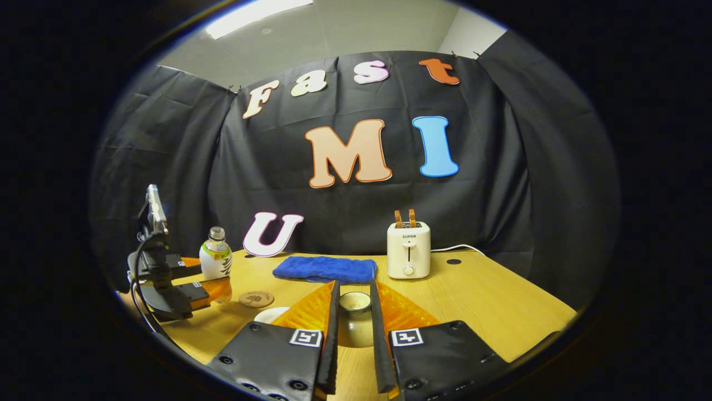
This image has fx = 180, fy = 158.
From where this photo was taken, how far away is the spot at pixel 282,329?
Answer: Approximately 6.1 centimetres
From where this photo was taken, how far away is the spot at pixel 245,303?
Answer: Approximately 30.9 centimetres
From where this photo was taken, how far away is the spot at pixel 268,295?
Answer: Approximately 37.4 centimetres
From where this photo was taken, how far away is the spot at pixel 487,165?
Answer: Approximately 57.5 centimetres
From where this photo was taken, how far away is the spot at pixel 410,200?
Answer: Approximately 72.1 centimetres
From where this photo was taken, how far away is the spot at pixel 318,166?
Answer: Approximately 81.2 centimetres
